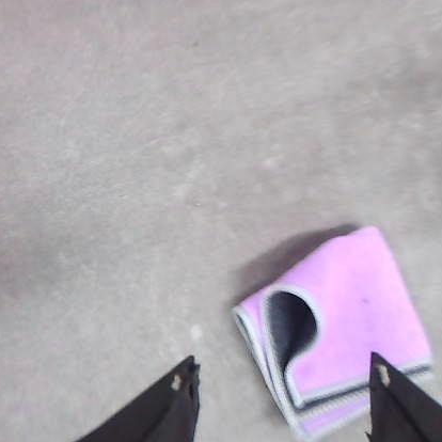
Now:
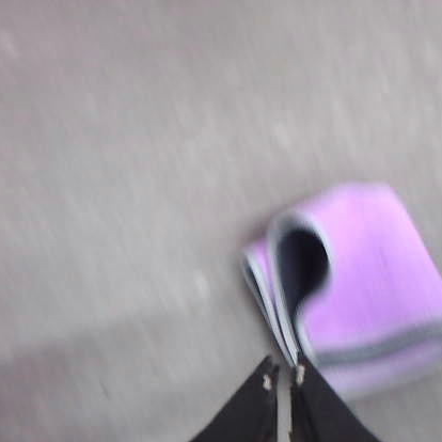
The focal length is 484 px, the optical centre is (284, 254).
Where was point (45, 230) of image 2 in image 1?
[43, 293]
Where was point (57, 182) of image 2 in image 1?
[46, 239]
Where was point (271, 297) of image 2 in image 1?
[263, 346]
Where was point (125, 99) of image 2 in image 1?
[103, 134]
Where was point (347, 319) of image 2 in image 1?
[330, 362]
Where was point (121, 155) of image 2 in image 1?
[106, 201]
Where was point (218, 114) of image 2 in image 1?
[199, 143]
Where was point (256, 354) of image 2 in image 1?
[250, 394]
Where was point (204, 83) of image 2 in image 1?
[182, 106]
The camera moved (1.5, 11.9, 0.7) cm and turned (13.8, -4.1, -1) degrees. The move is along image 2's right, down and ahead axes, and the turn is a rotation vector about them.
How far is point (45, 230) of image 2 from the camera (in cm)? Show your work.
Same point in image 1: (43, 293)
Lens distortion: small
With the camera's turn undone = (43, 293) rotated by (-13.8, 4.1, 1) degrees = (73, 408)
Shift in y = 408 - 230 = 178 px
Pixels from centre = 408 - 254 = 154 px
Depth = (focal length * move down - pixels from centre * move ahead) / shift = (484 * 11.9 - 154 * 0.7) / 178 = (5759.6 - 107.8) / 178 = 5651.8 / 178 = 31.8 cm
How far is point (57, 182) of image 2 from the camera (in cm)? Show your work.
Same point in image 1: (46, 239)
Lens distortion: small
With the camera's turn undone = (46, 239) rotated by (-13.8, 4.1, 1) degrees = (83, 352)
Shift in y = 352 - 182 = 170 px
Pixels from centre = 352 - 254 = 98 px
Depth = (focal length * move down - pixels from centre * move ahead) / shift = (484 * 11.9 - 98 * 0.7) / 170 = (5759.6 - 68.6) / 170 = 5691 / 170 = 33.5 cm
